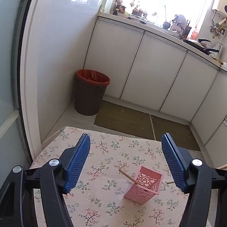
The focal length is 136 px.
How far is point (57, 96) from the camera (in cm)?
76.8
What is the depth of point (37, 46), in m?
0.236
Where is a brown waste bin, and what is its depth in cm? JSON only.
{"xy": [90, 92], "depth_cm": 93.5}
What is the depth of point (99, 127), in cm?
97.7
